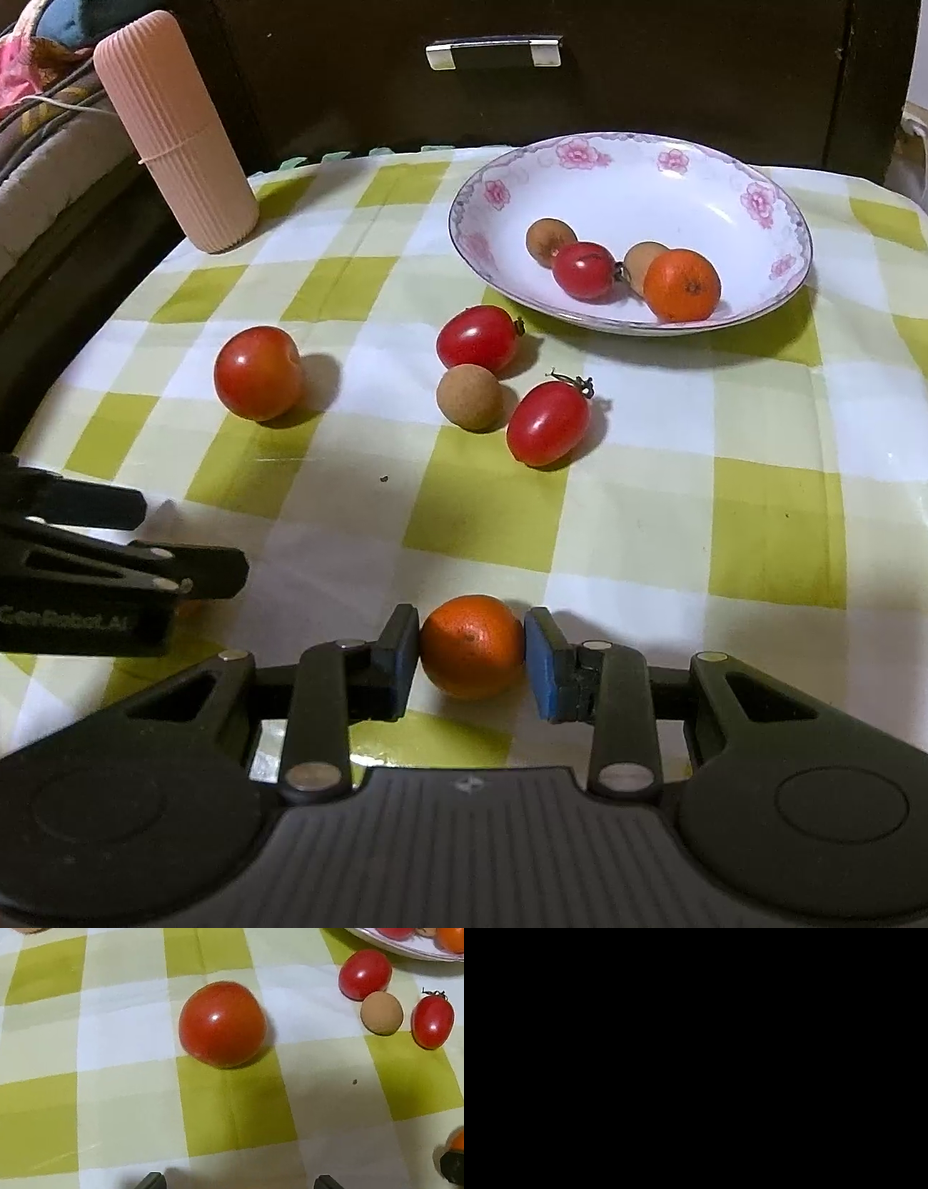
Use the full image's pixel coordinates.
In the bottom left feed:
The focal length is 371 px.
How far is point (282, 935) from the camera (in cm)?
24.2
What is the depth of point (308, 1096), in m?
0.197
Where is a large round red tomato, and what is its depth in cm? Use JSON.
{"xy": [222, 1023], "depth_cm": 17.0}
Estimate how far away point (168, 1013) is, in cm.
21.1
